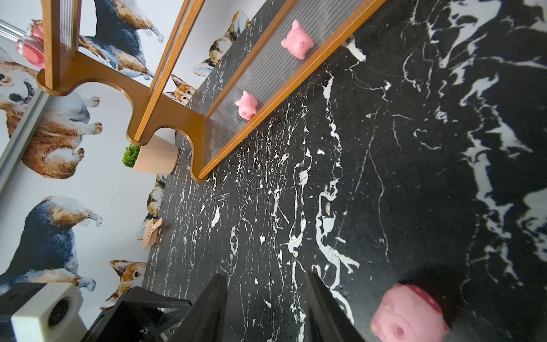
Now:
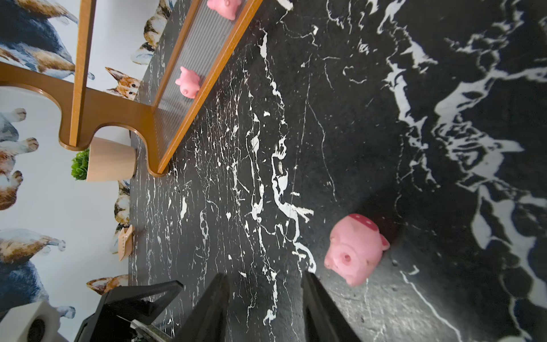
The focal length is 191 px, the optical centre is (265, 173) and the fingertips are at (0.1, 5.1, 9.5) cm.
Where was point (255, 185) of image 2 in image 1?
[297, 218]
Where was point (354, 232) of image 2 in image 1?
[414, 308]
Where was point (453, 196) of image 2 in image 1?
[538, 300]
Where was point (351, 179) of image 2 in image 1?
[409, 244]
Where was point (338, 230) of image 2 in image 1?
[392, 298]
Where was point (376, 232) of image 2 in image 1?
[440, 315]
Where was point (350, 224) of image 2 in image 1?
[410, 297]
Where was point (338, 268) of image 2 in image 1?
[386, 338]
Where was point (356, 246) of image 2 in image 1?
[414, 324]
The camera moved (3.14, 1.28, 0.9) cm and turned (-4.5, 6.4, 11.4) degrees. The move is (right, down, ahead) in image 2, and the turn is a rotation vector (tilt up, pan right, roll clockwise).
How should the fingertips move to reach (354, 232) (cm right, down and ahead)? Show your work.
Same point in image 1: (414, 308)
Lens distortion: small
Without the rotation = (414, 308) rotated by (4.5, -6.4, -11.4) degrees = (396, 252)
Parallax in x = 396 − 354 = 42 px
Pixels from centre = 396 − 265 = 131 px
Depth = (focal length × move right − pixels from centre × move ahead) / parallax = (191 × 3.14 − 131 × 0.9) / 42 = (599.74 − 117.9) / 42 = 481.84 / 42 = 11.5 cm
Right of the camera ≈ 5.4 cm
Down from the camera ≈ 3.4 cm
Offset = (right, down, depth) − fingertips = (5.4, 3.4, 11.5) − (0.1, 5.1, 9.5) = (5.3, -1.7, 2.0) cm
Between the fingers? no
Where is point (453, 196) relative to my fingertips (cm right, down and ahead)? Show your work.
Same point in image 1: (538, 300)
Lens distortion: small
Without the rotation = (538, 300) rotated by (4.5, -6.4, -11.4) degrees = (489, 220)
Parallax in x = 489 − 453 = 36 px
Pixels from centre = 489 − 265 = 224 px
Depth = (focal length × move right − pixels from centre × move ahead) / parallax = (191 × 3.14 − 224 × 0.9) / 36 = (599.74 − 201.6) / 36 = 398.14 / 36 = 11.1 cm
Right of the camera = (x − centre x) × depth / focal length = (453 − 265) × 11.1 / 191 = 10.9 cm
Down from the camera = (y − centre y) × depth / focal length = (196 − 173) × 11.1 / 191 = 1.3 cm
Offset = (right, down, depth) − fingertips = (10.9, 1.3, 11.1) − (0.1, 5.1, 9.5) = (10.8, -3.8, 1.6) cm
Between the fingers? no
